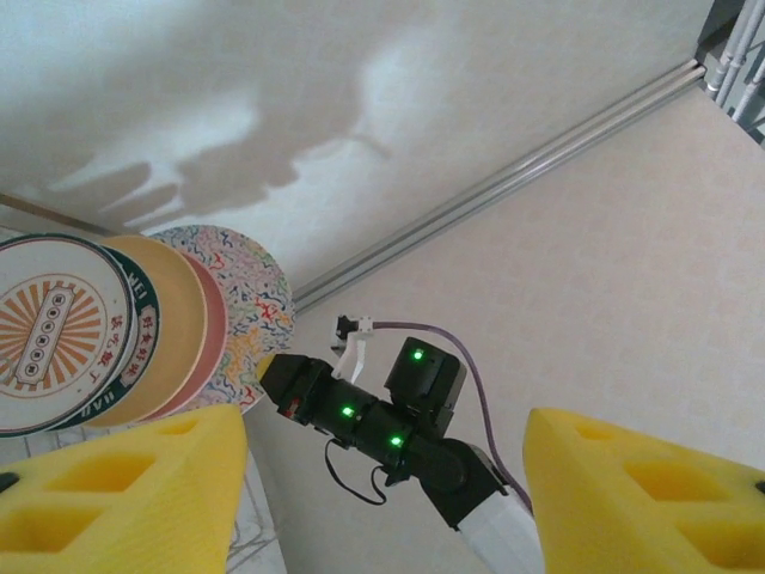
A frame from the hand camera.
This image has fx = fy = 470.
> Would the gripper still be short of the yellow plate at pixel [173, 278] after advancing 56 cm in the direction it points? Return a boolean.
false
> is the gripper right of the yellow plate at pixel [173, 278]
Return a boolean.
true
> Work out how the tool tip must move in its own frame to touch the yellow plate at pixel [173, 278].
left 22.0 cm / down 15.7 cm / forward 34.8 cm
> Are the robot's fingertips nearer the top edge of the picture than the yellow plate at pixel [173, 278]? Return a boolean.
false
